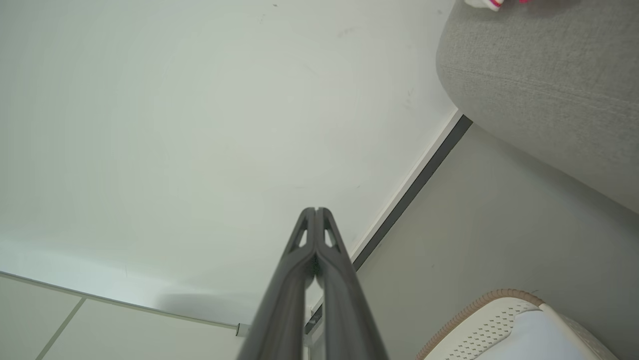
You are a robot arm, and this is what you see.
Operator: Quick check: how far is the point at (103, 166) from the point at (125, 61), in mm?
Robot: 317 millimeters
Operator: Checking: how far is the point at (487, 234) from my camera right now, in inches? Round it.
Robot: 22 inches
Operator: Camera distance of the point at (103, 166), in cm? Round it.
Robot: 69 centimeters
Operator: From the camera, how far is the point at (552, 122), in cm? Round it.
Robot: 21 centimeters
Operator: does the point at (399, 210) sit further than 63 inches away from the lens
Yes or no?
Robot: no
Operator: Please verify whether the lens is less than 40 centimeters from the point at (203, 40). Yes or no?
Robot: no
